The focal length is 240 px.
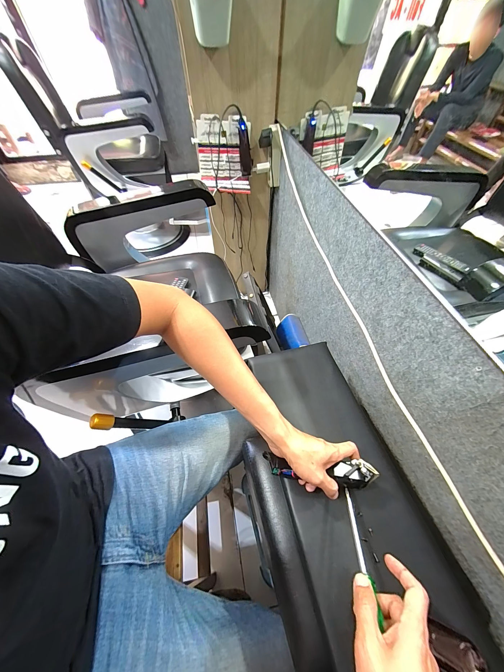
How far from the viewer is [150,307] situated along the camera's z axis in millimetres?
331

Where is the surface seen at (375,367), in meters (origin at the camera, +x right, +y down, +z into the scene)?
(0.298, 0.077, 0.587)

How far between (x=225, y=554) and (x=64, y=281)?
103.6cm

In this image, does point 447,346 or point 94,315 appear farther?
point 447,346

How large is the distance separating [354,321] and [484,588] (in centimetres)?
52.8

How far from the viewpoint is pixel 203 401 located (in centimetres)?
105.5

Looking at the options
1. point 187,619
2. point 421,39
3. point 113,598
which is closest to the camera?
point 113,598

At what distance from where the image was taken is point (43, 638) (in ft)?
0.92

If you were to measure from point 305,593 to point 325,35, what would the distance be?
131.9 centimetres

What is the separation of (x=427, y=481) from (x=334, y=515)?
8.90 inches

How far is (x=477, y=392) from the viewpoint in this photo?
35.6cm

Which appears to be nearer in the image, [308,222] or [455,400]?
[455,400]

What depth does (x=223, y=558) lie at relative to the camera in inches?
33.57

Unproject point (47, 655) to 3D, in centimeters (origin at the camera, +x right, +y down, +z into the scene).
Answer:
(-24.1, 37.6, 28.6)

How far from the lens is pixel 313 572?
363 mm

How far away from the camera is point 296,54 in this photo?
72.9 cm

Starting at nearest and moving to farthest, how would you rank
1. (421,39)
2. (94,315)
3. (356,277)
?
(94,315), (356,277), (421,39)

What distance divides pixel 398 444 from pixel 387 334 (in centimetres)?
25.5

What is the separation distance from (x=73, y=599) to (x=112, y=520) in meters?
0.10

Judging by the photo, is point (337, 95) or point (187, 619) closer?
point (187, 619)

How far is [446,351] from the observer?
0.39 metres

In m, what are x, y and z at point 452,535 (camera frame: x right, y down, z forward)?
(0.365, 0.363, 0.443)

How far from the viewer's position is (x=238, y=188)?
0.99 m
